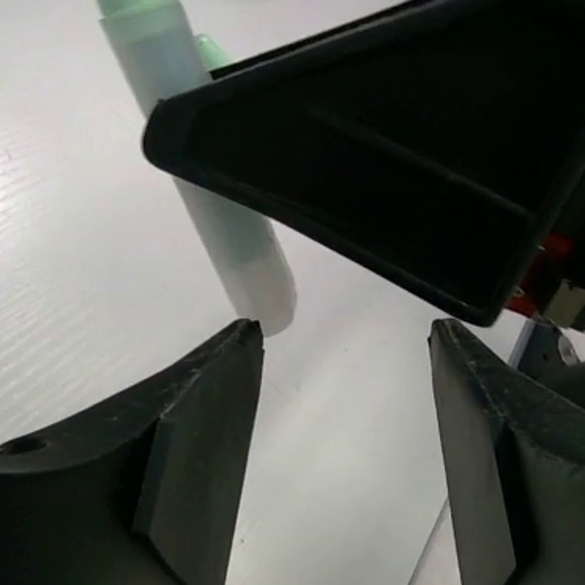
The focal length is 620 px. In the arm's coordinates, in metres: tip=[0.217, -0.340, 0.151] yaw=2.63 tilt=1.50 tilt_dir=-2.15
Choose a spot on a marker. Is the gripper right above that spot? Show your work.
Marker: at (147, 27)
Where the gripper would land: (343, 328)
Gap right in the picture: about -0.066 m
Gap up in the picture: about 0.040 m
Picture right, in the arm's axes = (cos(yaw), sin(yaw)) = (cos(2.63), sin(2.63)) = (-0.872, 0.490)
Picture up, in the arm's axes = (-sin(yaw), cos(yaw)) = (-0.490, -0.872)
Move = gap right * picture right + gap up * picture up = -0.066 * (-0.872, 0.490) + 0.040 * (-0.490, -0.872) = (0.038, -0.067) m
Target = tip + move = (0.217, -0.340) + (0.038, -0.067) = (0.255, -0.407) m
Distance to move = sqrt(0.038^2 + (-0.067)^2) = 0.077 m
Lined up (within 0.02 m)? 0.077 >= 0.02, so no
